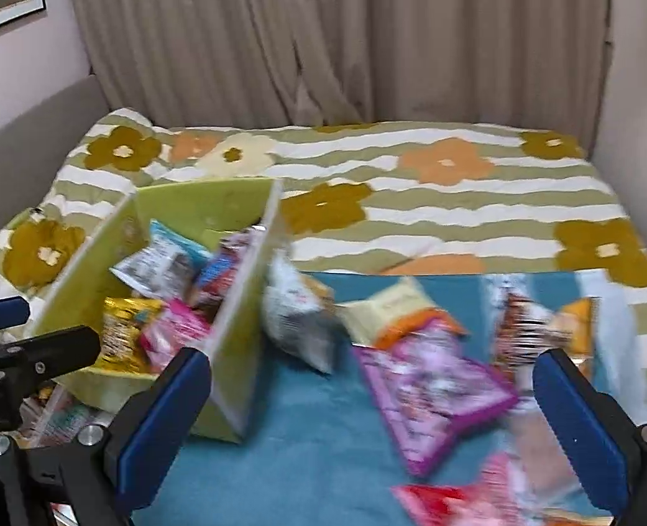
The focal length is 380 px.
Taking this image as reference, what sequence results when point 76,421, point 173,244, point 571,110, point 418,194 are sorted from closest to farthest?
point 76,421
point 173,244
point 418,194
point 571,110

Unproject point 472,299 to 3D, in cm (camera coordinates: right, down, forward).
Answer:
(18.7, 4.8, 45.6)

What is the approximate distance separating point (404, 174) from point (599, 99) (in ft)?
2.752

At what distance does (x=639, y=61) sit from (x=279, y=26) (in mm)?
1237

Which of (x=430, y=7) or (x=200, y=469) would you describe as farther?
(x=430, y=7)

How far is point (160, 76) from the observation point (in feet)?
4.636

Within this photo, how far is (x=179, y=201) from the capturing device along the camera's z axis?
1.765ft

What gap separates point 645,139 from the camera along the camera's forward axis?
79.0cm

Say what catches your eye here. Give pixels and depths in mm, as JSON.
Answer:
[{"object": "flowered striped quilt", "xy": [431, 205], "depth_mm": 928}, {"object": "purple packet", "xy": [431, 398], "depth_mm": 300}, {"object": "white packet", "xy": [301, 323], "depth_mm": 362}, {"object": "cream-and-orange packet", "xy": [400, 317], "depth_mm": 386}, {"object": "red-and-pink packet", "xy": [462, 522], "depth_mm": 215}, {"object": "dark striped packet", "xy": [524, 329], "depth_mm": 332}]

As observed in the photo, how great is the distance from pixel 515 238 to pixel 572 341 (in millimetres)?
532

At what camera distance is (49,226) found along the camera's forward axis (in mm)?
952

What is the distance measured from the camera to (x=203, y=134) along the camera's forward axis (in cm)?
143.3

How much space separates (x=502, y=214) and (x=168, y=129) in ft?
4.285

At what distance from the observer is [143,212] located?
548mm

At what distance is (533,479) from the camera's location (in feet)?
0.850

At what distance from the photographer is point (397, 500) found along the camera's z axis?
0.961ft

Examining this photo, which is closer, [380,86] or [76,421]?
[76,421]

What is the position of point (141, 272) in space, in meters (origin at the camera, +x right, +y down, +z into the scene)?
(-0.247, 0.014, 0.475)
